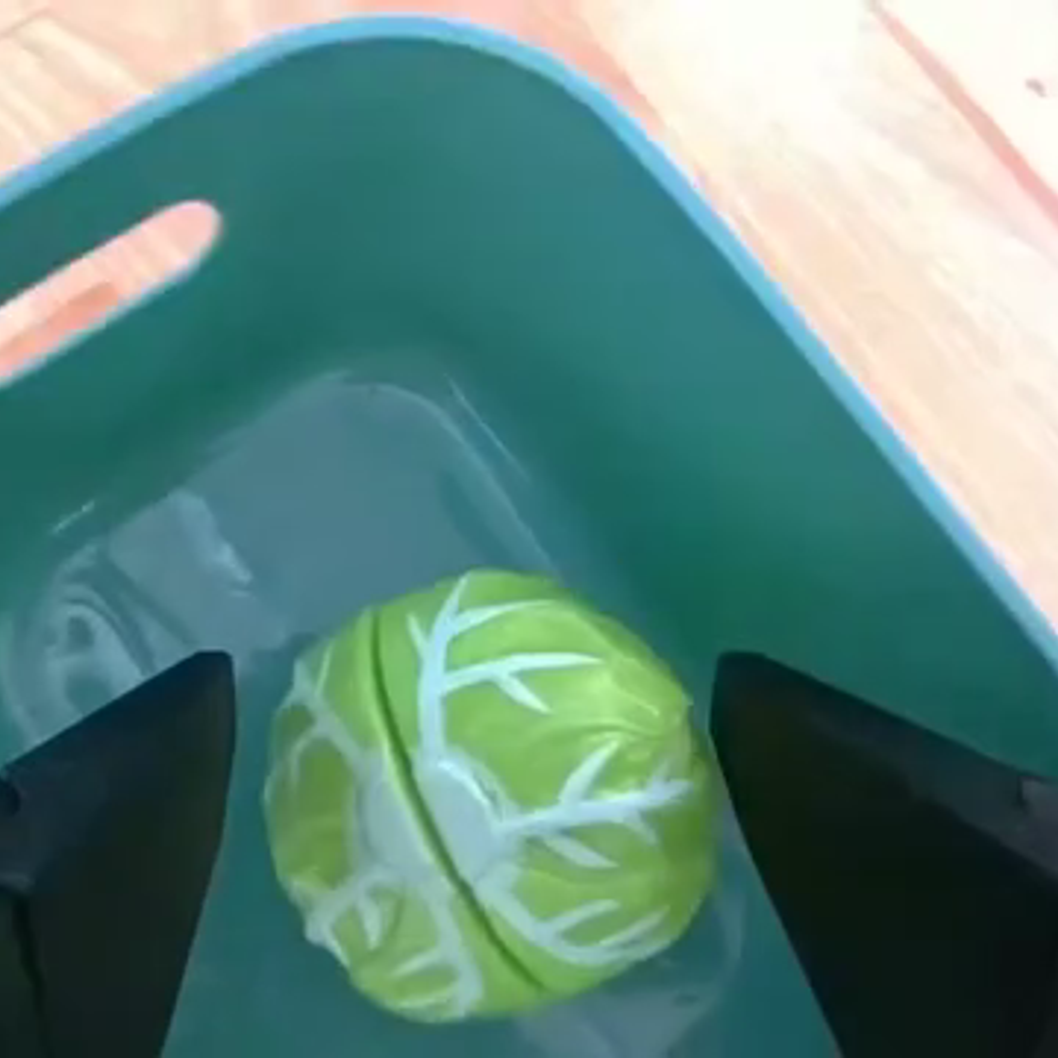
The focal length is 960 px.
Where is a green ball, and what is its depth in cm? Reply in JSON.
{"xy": [498, 794], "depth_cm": 9.8}
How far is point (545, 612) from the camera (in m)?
0.108
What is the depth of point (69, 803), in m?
0.070
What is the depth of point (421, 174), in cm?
11.1
